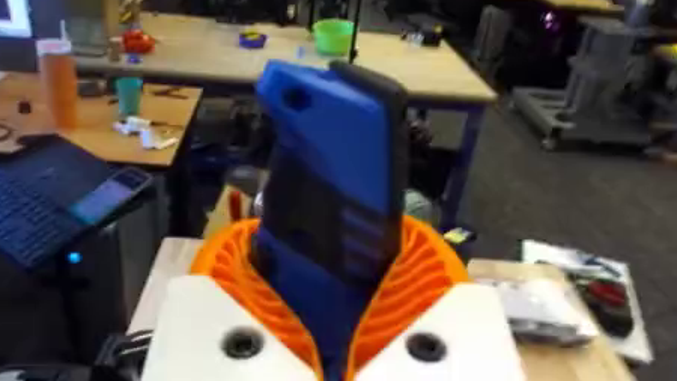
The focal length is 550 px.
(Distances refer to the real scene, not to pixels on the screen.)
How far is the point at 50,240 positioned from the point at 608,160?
3677 mm

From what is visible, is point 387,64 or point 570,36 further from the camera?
point 570,36

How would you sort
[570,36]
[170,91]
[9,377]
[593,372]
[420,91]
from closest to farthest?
[9,377] → [593,372] → [170,91] → [420,91] → [570,36]

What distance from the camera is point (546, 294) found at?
0.975m

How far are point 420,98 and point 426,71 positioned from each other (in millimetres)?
302

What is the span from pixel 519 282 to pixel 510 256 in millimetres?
1733

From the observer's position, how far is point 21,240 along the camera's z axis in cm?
100.1

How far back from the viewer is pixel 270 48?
2667mm

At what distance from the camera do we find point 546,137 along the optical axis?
3875 mm

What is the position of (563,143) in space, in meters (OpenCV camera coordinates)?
(1.587, -0.331, 3.954)

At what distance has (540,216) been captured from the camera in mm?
3027

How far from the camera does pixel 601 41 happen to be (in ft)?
12.373

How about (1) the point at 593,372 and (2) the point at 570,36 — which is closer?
(1) the point at 593,372

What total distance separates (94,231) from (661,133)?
161.91 inches

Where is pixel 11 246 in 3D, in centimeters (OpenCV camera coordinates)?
(-60.2, 10.3, 99.0)

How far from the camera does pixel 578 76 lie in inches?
157.04

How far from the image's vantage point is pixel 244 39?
264.2 cm
